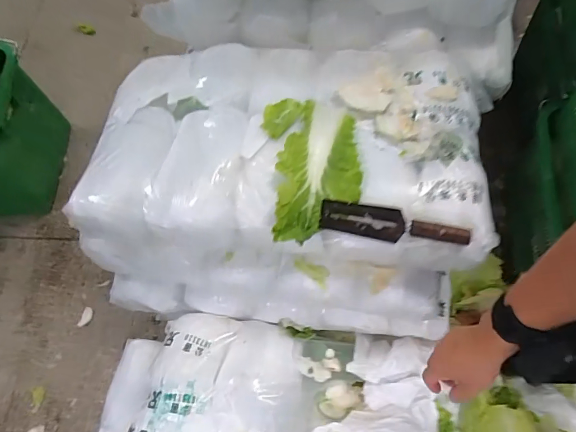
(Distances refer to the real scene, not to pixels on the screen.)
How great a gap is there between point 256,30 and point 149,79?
25.5 cm

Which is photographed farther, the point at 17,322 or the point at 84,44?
the point at 84,44

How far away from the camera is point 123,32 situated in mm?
1480

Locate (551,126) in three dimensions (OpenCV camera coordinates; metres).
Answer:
(0.658, -0.222, 0.937)

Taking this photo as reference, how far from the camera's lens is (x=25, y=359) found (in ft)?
3.793

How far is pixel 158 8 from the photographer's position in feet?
2.772

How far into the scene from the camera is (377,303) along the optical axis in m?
0.788

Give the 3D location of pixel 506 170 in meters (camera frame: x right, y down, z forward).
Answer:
(0.718, -0.148, 1.244)

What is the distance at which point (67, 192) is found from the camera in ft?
4.436

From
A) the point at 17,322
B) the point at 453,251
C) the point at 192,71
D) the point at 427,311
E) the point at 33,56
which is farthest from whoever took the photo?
the point at 33,56

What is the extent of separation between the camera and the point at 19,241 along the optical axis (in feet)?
4.171

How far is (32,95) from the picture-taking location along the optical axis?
1.209 m

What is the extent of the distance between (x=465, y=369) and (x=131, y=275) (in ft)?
2.445

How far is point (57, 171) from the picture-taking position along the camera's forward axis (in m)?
1.327

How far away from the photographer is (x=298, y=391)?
0.872 metres

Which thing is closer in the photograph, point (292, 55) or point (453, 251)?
point (453, 251)

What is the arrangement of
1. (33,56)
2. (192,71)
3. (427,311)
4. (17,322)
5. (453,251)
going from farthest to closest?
(33,56), (17,322), (192,71), (427,311), (453,251)

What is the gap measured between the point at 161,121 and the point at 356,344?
0.682 m

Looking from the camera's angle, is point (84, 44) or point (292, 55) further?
point (84, 44)

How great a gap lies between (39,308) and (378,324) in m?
0.985

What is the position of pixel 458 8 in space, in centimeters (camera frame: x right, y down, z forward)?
(33.9, -41.3, 76.0)

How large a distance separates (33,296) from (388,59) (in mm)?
1192

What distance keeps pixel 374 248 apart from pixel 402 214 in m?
0.075
